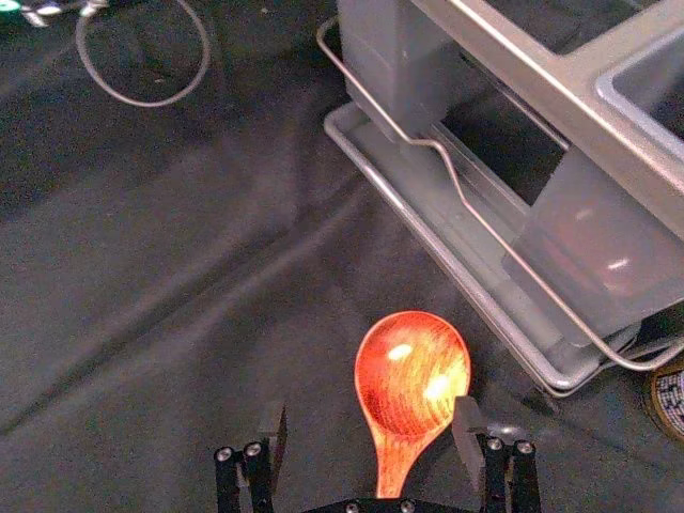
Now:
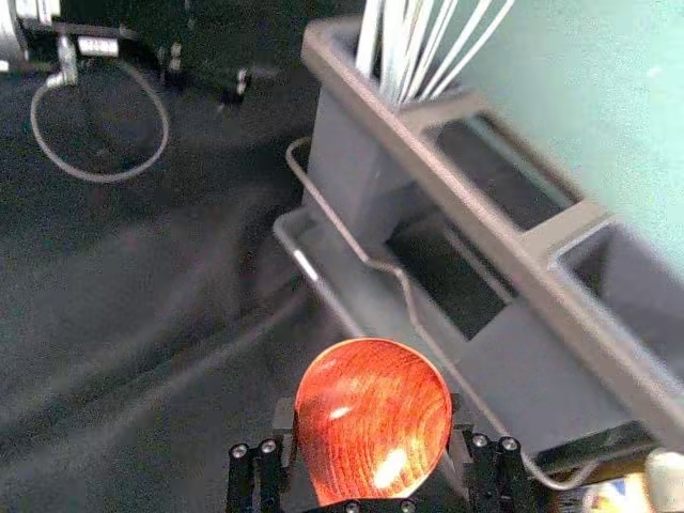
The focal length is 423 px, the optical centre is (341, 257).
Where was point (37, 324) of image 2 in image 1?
[128, 247]
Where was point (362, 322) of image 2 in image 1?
[419, 212]
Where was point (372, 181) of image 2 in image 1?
[402, 46]
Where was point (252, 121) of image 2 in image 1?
[298, 19]
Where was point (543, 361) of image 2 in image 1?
[607, 221]
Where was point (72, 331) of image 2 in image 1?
[155, 250]
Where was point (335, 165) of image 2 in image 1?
[364, 39]
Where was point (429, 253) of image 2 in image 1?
[503, 130]
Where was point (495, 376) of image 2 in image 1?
[559, 248]
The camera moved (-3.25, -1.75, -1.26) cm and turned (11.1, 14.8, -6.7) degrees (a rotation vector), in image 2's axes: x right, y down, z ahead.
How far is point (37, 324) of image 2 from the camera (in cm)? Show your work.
In image 1: (128, 247)
Lens distortion: small
With the camera's turn undone = (128, 247) rotated by (-11.1, -14.8, 6.7) degrees = (-39, 299)
Shift in x = -39 - 37 = -76 px
Pixels from centre = -39 - 341 = -380 px
Depth = (focal length * move right - pixels from centre * move ahead) / shift = (423 * (-3.25) - (-380) * (-1.26)) / (-76) = (-1374.75 - 478.8) / (-76) = -1853.55 / (-76) = 24.4 cm
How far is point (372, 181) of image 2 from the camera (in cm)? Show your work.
In image 1: (402, 46)
Lens distortion: small
With the camera's turn undone = (402, 46) rotated by (-11.1, -14.8, 6.7) degrees = (309, 144)
Shift in x = 309 - 372 = -63 px
Pixels from centre = 309 - 341 = -32 px
Depth = (focal length * move right - pixels from centre * move ahead) / shift = (423 * (-3.25) - (-32) * (-1.26)) / (-63) = (-1374.75 - 40.32) / (-63) = -1415.07 / (-63) = 22.5 cm
